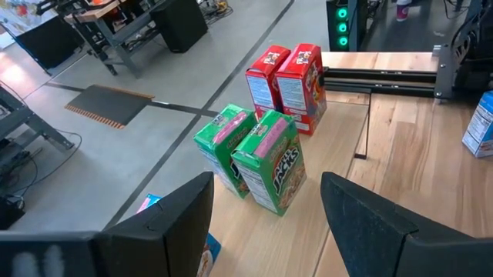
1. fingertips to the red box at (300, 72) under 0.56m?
Yes
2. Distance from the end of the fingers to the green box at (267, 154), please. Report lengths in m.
0.148
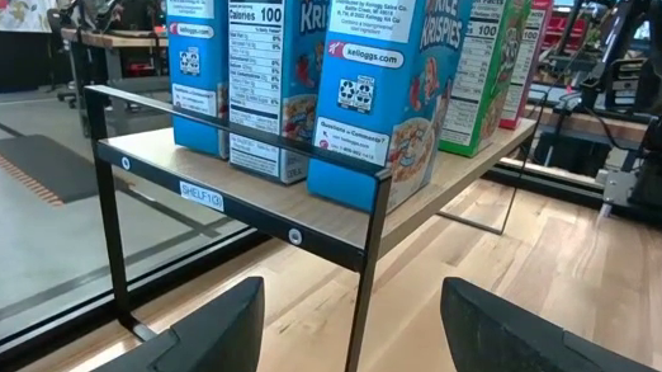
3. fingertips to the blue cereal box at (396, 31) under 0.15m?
Yes
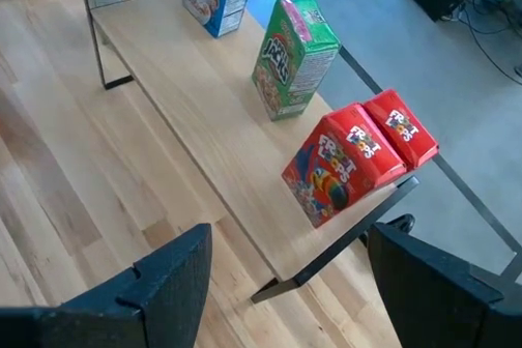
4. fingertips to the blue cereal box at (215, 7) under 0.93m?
Yes
